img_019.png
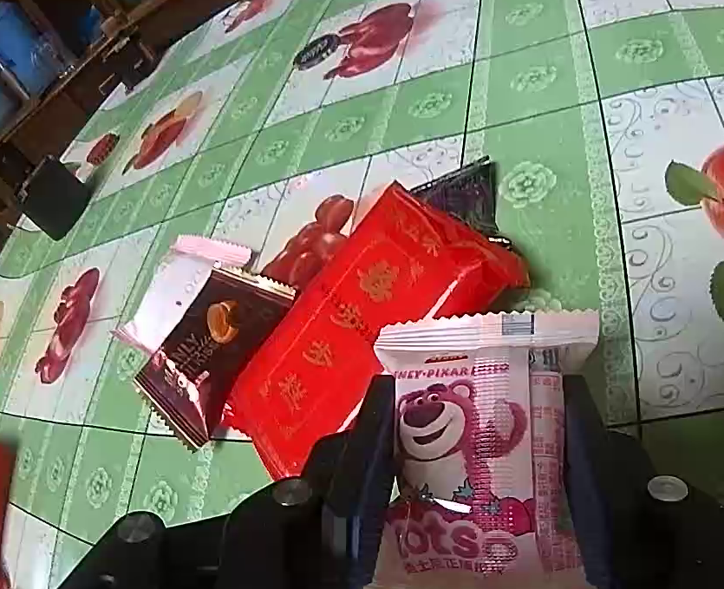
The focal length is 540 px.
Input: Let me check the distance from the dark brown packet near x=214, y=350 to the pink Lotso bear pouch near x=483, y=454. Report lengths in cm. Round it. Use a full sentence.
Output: As the crow flies, the dark brown packet near x=214, y=350 to the pink Lotso bear pouch near x=483, y=454 is 14 cm.
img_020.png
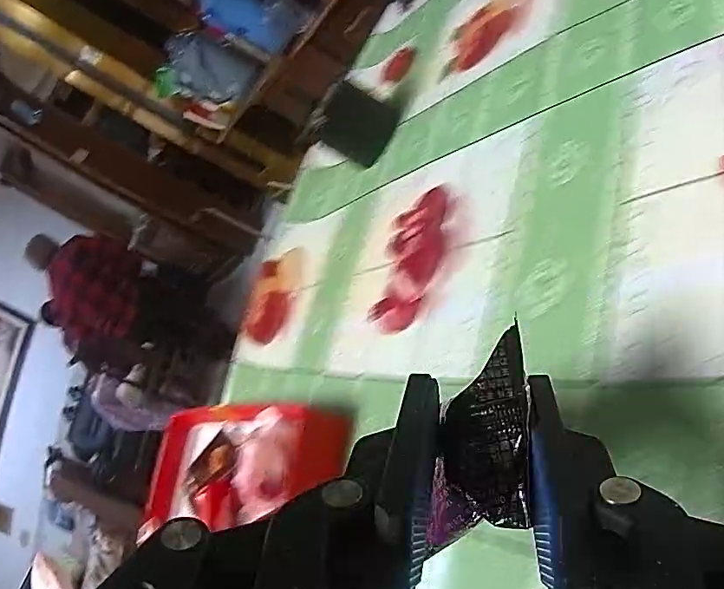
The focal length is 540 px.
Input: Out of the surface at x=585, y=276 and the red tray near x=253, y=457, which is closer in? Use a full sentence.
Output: Comparing the surface at x=585, y=276 and the red tray near x=253, y=457, the smaller distance from the camera belongs to the surface at x=585, y=276.
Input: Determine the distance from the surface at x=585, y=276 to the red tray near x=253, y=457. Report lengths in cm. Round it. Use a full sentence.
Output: A straight line from the surface at x=585, y=276 to the red tray near x=253, y=457 would be 21 cm long.
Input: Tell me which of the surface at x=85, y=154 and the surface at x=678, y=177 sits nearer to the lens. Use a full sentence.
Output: Comparing the surface at x=85, y=154 and the surface at x=678, y=177, the smaller distance from the camera belongs to the surface at x=678, y=177.
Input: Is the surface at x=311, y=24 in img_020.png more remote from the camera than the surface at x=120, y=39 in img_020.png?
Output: No
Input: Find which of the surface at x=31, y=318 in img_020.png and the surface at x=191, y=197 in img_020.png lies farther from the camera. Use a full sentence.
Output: Of the pair the surface at x=31, y=318 in img_020.png and the surface at x=191, y=197 in img_020.png, the one farther out is the surface at x=31, y=318 in img_020.png.
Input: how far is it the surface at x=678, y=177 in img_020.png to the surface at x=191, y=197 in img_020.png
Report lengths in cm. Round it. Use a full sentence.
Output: The straight-line distance between the surface at x=678, y=177 in img_020.png and the surface at x=191, y=197 in img_020.png is 400 cm.
